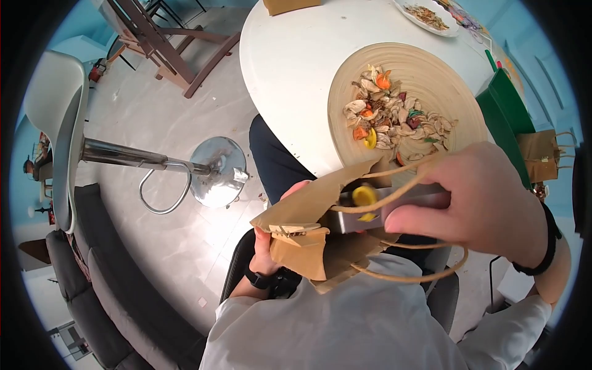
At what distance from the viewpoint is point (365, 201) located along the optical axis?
155mm

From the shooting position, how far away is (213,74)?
0.924 meters

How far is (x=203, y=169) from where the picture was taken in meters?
0.868

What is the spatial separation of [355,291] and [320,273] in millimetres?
226

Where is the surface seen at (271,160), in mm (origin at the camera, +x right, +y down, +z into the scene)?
(-54, -56, 356)

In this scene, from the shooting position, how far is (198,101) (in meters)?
0.942

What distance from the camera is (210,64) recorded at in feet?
2.957

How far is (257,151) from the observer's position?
373 millimetres

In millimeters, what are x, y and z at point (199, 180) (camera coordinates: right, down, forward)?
(-524, -51, 897)

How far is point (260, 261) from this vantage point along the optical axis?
0.927 ft

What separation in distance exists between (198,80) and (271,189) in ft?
3.279

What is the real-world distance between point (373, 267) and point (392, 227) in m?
0.255

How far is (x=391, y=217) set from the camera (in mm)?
122

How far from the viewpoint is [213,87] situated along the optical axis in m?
0.934

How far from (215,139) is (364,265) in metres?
1.010

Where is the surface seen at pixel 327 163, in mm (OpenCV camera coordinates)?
(42, -40, 284)
